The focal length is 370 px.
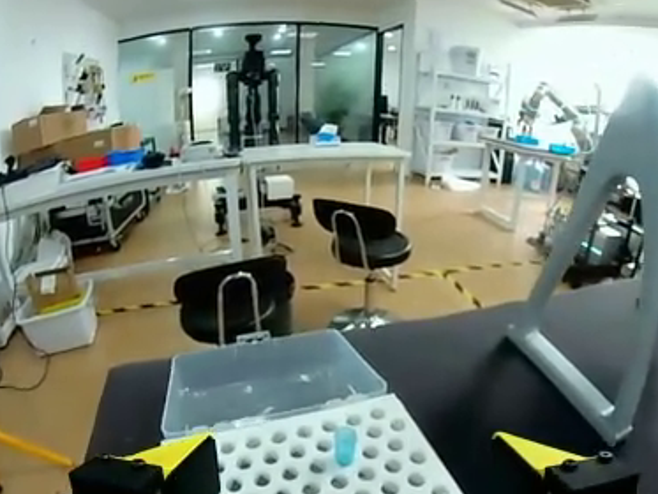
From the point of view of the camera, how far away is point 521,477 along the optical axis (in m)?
0.072

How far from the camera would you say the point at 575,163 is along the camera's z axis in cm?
247.4

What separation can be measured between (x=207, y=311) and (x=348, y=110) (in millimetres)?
5265

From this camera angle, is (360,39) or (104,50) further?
(360,39)

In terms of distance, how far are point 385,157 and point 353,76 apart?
4.430 metres

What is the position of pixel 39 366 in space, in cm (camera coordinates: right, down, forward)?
(-139.4, 49.4, 132.5)

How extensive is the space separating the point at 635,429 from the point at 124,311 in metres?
2.103

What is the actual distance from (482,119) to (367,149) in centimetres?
337.2

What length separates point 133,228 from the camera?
3.114 meters

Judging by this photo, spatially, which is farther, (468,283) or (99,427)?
(468,283)

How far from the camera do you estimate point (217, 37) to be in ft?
15.694

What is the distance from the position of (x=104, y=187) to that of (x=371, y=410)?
157.8 cm

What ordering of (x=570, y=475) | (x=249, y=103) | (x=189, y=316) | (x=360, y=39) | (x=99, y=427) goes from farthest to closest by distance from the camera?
(x=360, y=39), (x=249, y=103), (x=189, y=316), (x=99, y=427), (x=570, y=475)

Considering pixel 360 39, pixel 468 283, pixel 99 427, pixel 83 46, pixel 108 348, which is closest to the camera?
pixel 99 427

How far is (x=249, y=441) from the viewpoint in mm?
159

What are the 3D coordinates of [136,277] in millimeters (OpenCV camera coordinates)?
(-1224, 159, 2161)

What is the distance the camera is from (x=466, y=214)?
11.162 feet

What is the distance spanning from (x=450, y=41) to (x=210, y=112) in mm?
3471

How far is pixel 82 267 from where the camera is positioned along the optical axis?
7.756 feet

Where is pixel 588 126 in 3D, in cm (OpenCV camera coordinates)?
(202.7, -106.1, 237.6)

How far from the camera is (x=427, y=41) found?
13.689 ft

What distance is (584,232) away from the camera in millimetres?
256

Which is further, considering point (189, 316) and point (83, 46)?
point (83, 46)
